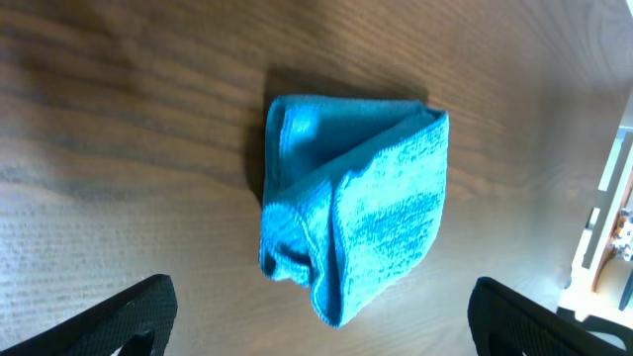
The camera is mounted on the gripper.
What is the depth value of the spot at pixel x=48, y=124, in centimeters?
12.3 centimeters
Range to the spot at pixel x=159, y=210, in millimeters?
157 millimeters
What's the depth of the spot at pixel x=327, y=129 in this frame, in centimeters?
17.7 centimeters
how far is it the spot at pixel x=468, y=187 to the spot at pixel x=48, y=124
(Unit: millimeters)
356 millimeters
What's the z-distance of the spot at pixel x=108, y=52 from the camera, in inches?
5.1 inches
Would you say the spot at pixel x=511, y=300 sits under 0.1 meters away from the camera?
Yes
